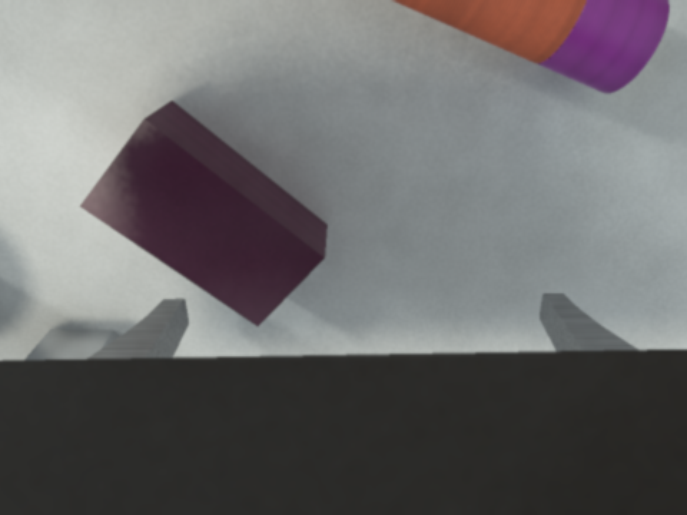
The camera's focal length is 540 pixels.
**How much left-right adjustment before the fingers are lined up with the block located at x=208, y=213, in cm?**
2.9 left

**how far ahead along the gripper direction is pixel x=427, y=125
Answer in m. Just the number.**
0.010

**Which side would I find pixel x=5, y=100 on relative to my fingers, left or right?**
left

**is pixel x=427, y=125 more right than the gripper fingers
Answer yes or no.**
Yes.

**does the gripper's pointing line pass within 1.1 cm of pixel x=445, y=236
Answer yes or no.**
No.

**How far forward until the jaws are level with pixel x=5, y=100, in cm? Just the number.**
0.8

